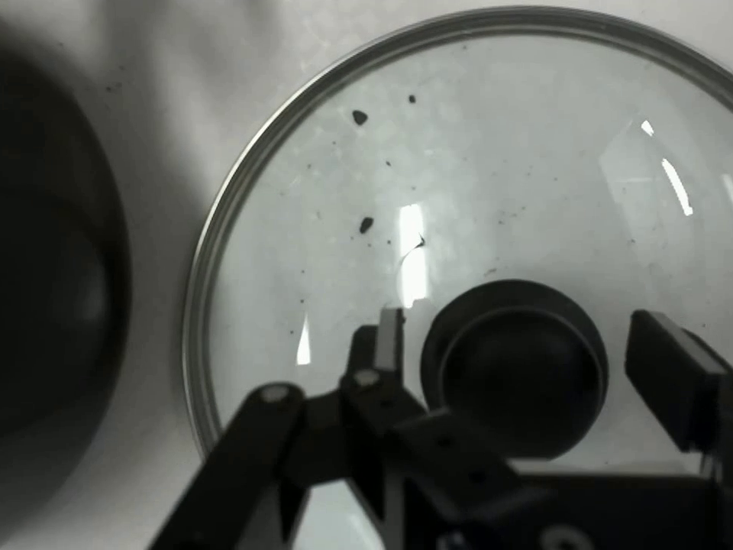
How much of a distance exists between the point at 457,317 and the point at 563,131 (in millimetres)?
79

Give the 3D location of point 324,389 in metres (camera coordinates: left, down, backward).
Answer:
(0.016, 0.045, -0.222)

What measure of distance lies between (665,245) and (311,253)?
0.432 ft

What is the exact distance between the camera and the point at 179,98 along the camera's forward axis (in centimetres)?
23.0

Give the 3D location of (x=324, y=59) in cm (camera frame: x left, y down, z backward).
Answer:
(1.6, -8.3, -21.7)

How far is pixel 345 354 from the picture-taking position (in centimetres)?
22.0

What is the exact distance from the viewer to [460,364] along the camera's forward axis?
0.180m

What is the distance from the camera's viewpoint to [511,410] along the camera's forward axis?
0.177 m

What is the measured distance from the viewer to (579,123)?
0.198m

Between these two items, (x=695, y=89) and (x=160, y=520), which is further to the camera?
(x=160, y=520)

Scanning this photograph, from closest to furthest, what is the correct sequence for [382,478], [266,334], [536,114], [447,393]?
[382,478], [447,393], [536,114], [266,334]

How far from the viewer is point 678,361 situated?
0.435 ft

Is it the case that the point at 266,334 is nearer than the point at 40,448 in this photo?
No

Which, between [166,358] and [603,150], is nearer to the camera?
[603,150]

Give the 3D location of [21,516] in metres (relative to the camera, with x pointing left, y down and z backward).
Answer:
(0.114, 0.080, -0.197)

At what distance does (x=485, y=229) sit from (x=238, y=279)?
9.9 cm

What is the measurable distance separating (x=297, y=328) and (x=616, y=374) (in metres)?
0.122

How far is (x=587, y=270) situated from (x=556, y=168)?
3.9 centimetres

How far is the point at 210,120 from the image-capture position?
22.8cm

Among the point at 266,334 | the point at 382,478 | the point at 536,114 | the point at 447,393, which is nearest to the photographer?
the point at 382,478

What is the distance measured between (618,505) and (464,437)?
0.026 meters

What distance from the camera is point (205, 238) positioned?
0.226 m

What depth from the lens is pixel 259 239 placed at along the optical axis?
22.5 cm
